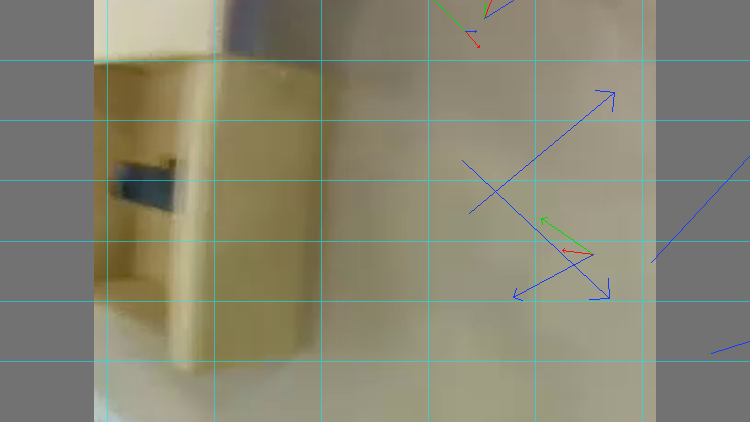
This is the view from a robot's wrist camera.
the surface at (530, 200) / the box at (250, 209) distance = 159 mm.
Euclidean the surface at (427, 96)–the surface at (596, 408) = 184 mm.
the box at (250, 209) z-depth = 379 mm.
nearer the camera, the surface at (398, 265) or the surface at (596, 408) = The surface at (596, 408).
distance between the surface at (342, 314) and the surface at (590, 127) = 188 mm.
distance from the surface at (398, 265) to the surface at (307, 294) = 79 mm.
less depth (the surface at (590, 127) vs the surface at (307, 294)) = The surface at (590, 127).
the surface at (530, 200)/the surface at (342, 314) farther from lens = The surface at (342, 314).
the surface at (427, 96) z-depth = 356 mm.
